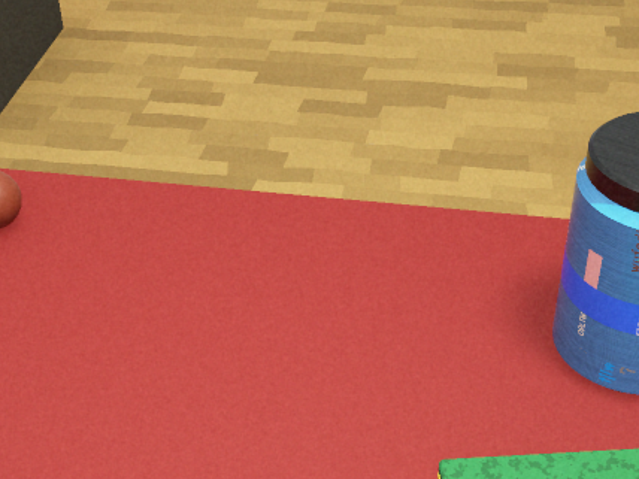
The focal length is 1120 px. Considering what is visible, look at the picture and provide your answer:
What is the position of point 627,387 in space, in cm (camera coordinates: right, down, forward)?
(16.0, 7.7, 60.4)

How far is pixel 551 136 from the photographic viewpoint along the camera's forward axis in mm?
2385

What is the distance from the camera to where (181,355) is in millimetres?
638

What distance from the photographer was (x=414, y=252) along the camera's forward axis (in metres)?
0.710

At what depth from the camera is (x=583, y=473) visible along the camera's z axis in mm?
519

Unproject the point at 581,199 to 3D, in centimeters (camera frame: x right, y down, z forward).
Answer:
(12.9, -2.0, 56.8)

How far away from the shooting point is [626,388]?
1.984ft

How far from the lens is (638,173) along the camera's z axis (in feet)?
1.788

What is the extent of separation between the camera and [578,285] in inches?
23.27

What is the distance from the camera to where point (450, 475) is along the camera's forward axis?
518mm

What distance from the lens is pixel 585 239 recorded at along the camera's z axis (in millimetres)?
573
